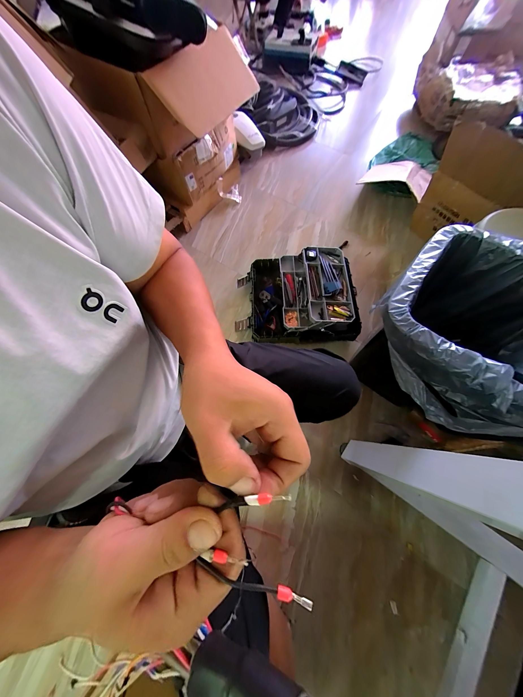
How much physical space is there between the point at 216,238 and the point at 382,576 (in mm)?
1715

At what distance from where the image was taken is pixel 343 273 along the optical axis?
993 mm

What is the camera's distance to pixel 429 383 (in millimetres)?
573

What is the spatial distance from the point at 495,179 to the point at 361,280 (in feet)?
1.884

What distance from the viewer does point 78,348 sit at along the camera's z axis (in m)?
0.181

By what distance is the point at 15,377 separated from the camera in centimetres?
14.5

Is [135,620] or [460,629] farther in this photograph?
[460,629]

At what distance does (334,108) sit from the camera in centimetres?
172.3

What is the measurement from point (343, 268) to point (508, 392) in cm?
73.0

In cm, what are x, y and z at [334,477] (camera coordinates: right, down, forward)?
(27.5, 48.6, 82.8)

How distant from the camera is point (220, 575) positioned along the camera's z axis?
120mm

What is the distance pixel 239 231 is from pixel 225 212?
15.5cm

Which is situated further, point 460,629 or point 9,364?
point 460,629

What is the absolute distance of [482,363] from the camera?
0.448 meters

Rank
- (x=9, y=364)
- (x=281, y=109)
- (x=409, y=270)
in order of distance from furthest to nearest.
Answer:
(x=281, y=109) → (x=409, y=270) → (x=9, y=364)

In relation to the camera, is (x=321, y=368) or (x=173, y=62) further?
(x=173, y=62)

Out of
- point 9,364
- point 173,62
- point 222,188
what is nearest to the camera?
point 9,364

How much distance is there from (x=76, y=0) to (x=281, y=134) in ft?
3.979

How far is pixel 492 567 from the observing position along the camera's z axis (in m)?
0.594

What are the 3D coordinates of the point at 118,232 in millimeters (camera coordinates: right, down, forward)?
(-126, -103, 194)

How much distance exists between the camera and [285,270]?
1.055 meters

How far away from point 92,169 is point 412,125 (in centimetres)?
258.8

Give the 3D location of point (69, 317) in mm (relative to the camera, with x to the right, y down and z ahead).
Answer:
(-148, -24, 169)
